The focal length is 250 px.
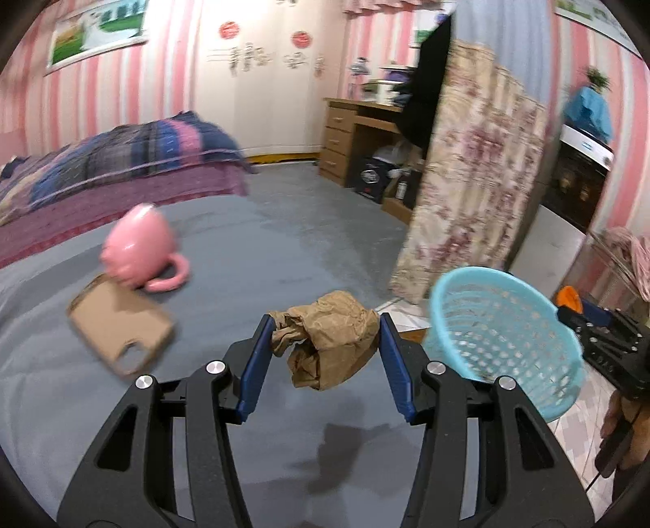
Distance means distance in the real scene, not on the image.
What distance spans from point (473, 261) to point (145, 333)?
1187mm

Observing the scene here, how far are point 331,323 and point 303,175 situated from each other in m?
2.249

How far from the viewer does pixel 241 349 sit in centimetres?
8.4

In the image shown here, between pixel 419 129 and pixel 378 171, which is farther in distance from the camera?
pixel 378 171

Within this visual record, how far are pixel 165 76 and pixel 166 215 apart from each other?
275.2 cm

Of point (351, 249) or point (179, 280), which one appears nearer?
point (179, 280)

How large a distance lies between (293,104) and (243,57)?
76.1 centimetres

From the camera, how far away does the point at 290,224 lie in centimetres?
142.9

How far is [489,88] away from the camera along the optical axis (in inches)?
18.33

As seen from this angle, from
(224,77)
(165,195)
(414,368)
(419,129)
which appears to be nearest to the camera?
(414,368)

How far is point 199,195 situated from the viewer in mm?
925

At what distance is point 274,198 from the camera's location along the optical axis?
5.630ft

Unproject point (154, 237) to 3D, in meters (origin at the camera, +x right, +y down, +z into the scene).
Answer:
(-0.175, -0.022, 0.214)

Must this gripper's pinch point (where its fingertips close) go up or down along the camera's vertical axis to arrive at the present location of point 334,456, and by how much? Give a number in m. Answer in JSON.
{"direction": "down", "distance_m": 0.095}

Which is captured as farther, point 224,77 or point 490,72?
point 224,77

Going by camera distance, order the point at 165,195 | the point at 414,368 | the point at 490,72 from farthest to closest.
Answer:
the point at 165,195 → the point at 490,72 → the point at 414,368

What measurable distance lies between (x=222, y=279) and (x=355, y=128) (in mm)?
1867

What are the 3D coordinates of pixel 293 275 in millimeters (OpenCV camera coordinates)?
(-33, 19, 266)

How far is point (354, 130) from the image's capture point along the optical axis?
177.7 cm

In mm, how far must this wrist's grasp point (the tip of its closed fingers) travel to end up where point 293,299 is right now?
112

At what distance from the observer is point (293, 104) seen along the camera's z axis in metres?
2.232

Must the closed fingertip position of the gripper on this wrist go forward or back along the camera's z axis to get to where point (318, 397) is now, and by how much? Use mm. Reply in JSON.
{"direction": "forward", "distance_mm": 33}

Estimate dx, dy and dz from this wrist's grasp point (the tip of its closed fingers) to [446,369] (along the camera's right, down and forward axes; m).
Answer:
(0.040, 0.002, -0.061)

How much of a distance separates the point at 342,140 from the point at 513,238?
58.10 inches

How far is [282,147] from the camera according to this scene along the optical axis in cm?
245.5

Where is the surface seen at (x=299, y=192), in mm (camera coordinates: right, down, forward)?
(-194, -501, 1854)

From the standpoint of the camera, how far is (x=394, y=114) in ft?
4.902
